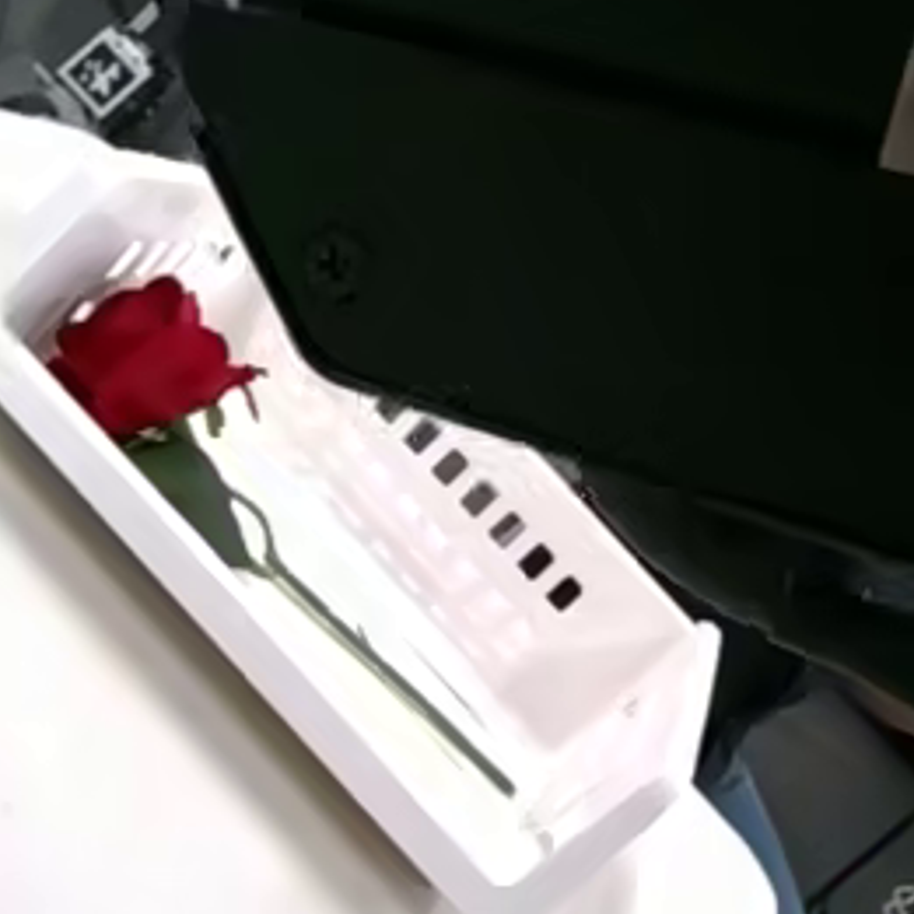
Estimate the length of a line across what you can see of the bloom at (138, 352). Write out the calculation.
Physical size ≈ 6.3 cm
Edges: (99, 306), (190, 412)
Size in pixels = √((190 - 99)² + (412 - 306)²) = 140 px
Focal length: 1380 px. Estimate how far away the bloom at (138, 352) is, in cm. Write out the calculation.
Distance from the camera = focal length · physical size / size in pixels = 1380 · 6.3 / 140 = 62.1 cm
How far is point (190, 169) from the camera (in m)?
0.653
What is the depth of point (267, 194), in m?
0.089
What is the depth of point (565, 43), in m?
0.083
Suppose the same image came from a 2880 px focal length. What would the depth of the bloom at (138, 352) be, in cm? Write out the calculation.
Distance from the camera = focal length · physical size / size in pixels = 2880 · 6.3 / 140 = 129.6 cm
